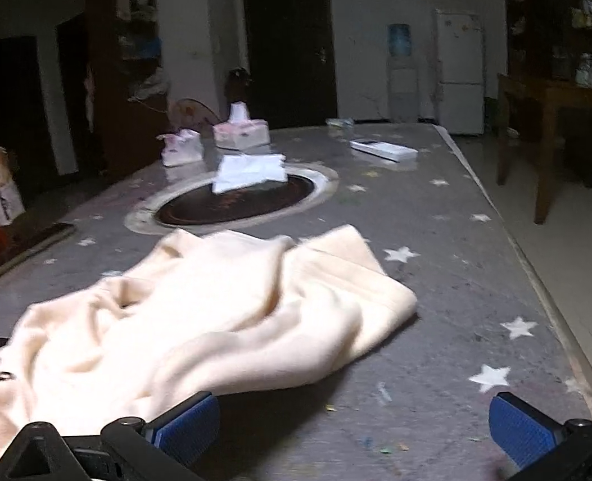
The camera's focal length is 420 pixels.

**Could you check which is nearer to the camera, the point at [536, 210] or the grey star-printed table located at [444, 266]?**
the grey star-printed table located at [444, 266]

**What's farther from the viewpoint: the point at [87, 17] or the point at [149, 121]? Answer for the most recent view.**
the point at [149, 121]

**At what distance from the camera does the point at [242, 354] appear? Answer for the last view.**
0.19 m

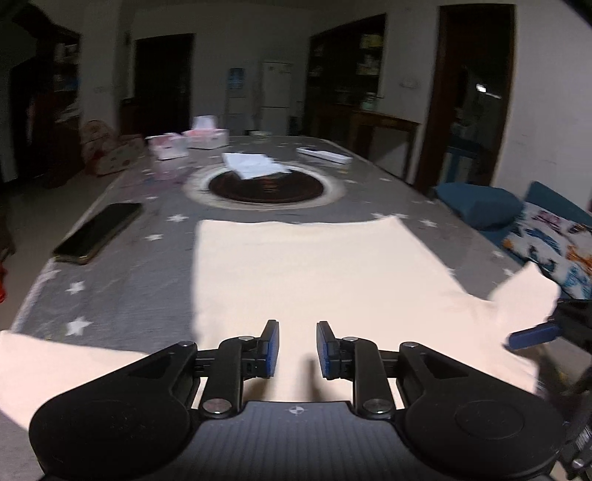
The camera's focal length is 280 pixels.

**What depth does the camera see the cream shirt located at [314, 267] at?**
0.29 m

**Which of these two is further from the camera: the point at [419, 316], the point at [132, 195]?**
the point at [132, 195]

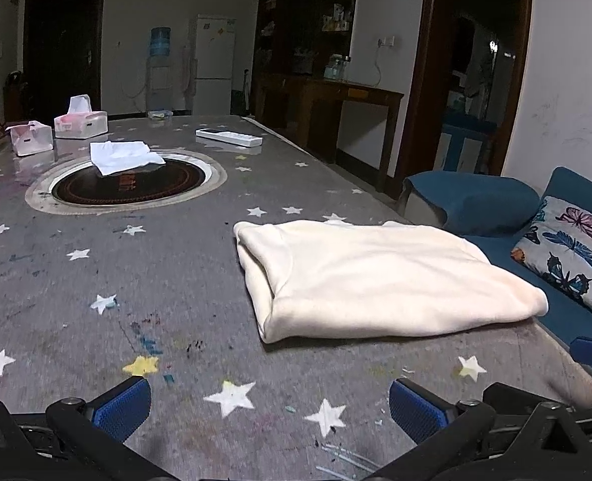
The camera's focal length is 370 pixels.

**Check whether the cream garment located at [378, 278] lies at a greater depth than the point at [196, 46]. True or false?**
false

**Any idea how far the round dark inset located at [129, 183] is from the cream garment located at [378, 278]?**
0.39 m

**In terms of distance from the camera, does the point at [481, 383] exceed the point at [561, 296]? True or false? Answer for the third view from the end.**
false

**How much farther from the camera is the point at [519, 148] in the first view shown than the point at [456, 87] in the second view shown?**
1.66 m

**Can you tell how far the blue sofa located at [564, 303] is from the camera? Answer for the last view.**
0.99 m

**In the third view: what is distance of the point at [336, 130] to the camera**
3.26 m

